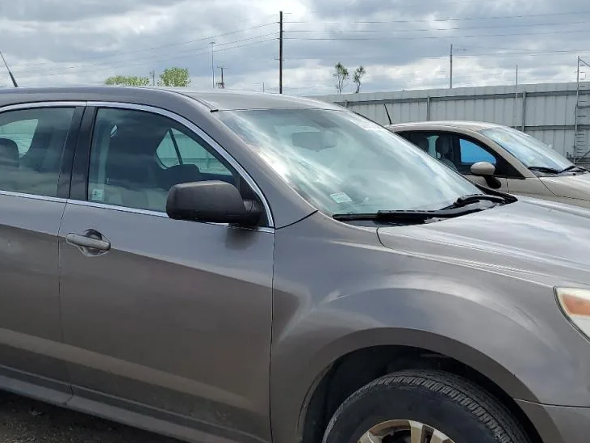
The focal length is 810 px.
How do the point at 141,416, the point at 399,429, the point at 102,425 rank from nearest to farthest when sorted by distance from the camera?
the point at 399,429 → the point at 141,416 → the point at 102,425

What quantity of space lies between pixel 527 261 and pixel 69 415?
2862 mm

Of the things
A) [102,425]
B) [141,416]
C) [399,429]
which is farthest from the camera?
[102,425]

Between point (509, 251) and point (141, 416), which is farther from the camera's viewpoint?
point (141, 416)

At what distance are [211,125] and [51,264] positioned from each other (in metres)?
0.95

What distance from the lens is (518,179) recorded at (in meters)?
8.06

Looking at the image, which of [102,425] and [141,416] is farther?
[102,425]

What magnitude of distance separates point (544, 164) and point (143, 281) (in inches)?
243

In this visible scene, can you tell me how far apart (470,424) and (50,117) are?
2431mm

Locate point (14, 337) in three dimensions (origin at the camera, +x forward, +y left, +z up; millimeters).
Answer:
(3746, 1299, -538)

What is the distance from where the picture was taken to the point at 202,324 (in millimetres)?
3094

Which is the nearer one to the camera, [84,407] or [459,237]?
[459,237]

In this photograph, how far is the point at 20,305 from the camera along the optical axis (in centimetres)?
368

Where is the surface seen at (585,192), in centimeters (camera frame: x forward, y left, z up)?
(780, -280, 27)

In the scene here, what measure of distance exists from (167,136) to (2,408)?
6.95 ft

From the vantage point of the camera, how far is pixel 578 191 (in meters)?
7.83

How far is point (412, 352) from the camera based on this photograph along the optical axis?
9.04ft

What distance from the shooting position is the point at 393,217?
10.0 feet

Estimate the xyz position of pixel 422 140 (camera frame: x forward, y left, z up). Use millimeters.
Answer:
(8596, -1348, 853)

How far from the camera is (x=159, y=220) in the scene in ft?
10.8

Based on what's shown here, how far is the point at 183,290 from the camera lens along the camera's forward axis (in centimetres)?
314

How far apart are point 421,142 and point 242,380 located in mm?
5960

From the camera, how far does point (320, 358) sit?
9.23ft
